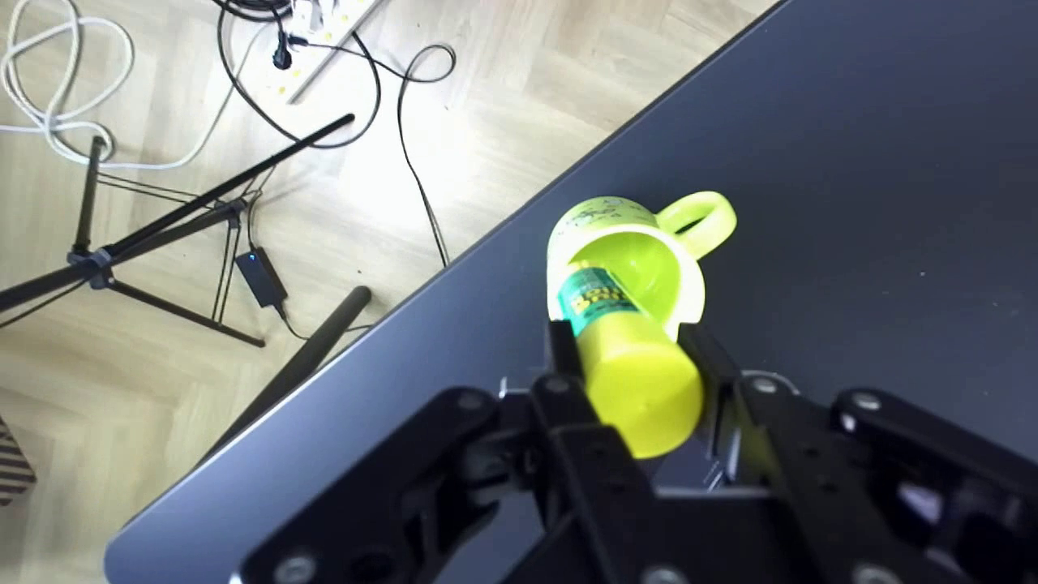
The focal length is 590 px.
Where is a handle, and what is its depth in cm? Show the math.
Position in the image: (704, 208)
Endpoints: (677, 237), (727, 200)
Size in pixels = √((727 − 677)² + (237 − 200)²) = 62 px
Real size ≈ 3.6 cm
Depth = focal length × real size / size in pixels = 590 × 3.6 / 62 = 34.3 cm
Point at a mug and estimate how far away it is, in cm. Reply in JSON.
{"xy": [646, 258], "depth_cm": 37.9}
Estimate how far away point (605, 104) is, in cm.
110.8
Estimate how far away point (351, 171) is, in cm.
116.6
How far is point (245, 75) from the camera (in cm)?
111.0
